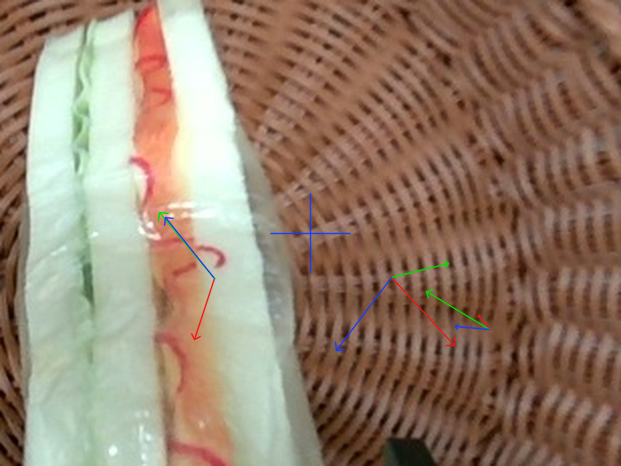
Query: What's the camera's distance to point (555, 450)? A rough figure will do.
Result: Maybe 0.24 m.
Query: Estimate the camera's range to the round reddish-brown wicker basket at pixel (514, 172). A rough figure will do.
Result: 0.24 m or so.
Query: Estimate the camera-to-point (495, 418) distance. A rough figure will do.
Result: Its depth is about 0.25 m.
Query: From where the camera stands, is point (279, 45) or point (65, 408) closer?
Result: That would be point (65, 408).
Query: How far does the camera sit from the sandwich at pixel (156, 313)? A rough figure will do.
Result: 0.14 m, roughly.
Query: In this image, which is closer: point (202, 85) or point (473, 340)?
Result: That would be point (202, 85).
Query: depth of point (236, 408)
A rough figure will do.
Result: Maybe 0.14 m.
